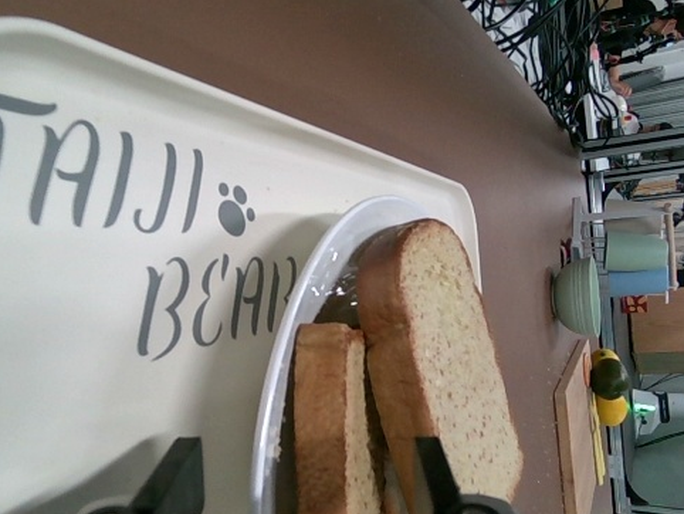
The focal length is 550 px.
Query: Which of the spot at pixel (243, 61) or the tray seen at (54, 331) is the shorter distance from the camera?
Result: The tray seen at (54, 331)
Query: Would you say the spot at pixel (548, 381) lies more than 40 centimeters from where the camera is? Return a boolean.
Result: True
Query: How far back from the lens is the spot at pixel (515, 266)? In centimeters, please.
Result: 60.4 centimeters
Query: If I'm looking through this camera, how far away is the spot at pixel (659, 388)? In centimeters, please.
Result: 250.6 centimeters
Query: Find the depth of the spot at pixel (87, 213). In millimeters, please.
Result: 147 millimeters
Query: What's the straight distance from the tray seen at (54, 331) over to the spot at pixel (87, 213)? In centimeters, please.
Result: 3.2 centimeters
